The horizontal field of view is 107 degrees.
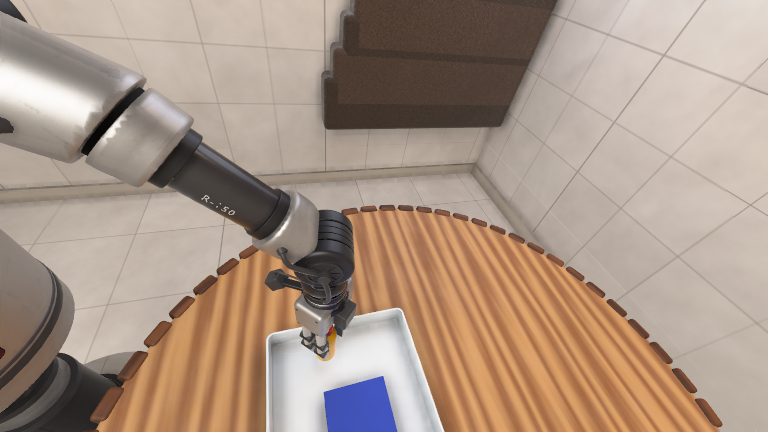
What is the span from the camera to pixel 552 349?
711 mm

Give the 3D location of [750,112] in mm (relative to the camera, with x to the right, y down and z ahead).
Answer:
(1271, -359, 1001)

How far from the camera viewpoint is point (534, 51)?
1.802m

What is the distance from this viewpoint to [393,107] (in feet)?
5.924

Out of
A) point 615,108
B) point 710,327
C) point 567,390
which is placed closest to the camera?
point 567,390

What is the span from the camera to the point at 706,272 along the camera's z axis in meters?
1.152

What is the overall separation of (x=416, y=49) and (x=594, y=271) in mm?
1572

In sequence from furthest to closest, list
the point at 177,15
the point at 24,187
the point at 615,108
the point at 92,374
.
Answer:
the point at 24,187 → the point at 615,108 → the point at 177,15 → the point at 92,374

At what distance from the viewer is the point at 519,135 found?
6.606ft

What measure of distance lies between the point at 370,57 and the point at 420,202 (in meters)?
1.038

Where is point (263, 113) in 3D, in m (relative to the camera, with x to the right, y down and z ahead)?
(-0.723, -0.615, 1.732)

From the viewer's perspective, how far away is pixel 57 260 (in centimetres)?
147.2

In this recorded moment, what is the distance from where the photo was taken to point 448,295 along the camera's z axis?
780 mm

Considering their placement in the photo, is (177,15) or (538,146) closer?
(177,15)

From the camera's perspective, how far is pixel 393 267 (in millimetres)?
820

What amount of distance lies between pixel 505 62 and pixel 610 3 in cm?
53.2

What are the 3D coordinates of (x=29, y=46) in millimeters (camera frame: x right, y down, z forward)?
(-215, -103, 176)

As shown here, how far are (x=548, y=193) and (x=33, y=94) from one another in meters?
2.080

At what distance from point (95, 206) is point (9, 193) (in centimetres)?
40.5

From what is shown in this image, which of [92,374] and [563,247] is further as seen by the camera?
[563,247]

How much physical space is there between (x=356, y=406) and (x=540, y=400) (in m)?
0.402

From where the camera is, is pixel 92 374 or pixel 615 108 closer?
pixel 92 374

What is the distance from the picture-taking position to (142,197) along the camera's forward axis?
6.053 ft
